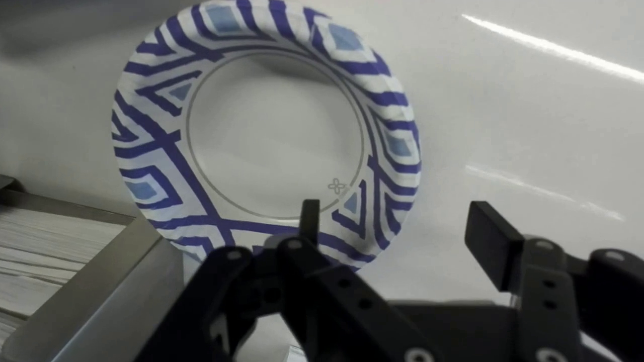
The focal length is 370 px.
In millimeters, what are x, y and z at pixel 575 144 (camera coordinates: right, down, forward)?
(128, -20, 189)

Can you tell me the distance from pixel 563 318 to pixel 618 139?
14.9 cm

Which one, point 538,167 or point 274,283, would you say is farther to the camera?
point 538,167

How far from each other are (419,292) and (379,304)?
0.182 meters

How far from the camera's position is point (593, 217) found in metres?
0.207

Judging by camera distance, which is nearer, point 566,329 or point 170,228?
point 566,329

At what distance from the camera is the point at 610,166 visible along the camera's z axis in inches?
7.55

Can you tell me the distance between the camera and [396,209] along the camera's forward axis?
0.582 feet

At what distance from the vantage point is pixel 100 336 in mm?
186

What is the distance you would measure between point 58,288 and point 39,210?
0.083 metres

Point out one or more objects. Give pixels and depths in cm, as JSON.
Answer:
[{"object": "bowl", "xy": [274, 136], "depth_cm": 20.7}, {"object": "table", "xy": [508, 120], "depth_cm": 18.9}]

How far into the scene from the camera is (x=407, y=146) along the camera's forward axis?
160 millimetres

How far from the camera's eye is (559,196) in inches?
8.05

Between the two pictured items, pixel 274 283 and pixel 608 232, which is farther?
pixel 608 232

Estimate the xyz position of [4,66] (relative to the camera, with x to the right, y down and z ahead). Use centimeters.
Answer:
(-18.4, -6.7, 21.3)

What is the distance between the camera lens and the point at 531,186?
0.670 feet

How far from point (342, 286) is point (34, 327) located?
0.516 feet

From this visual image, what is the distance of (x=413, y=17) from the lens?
17.2cm
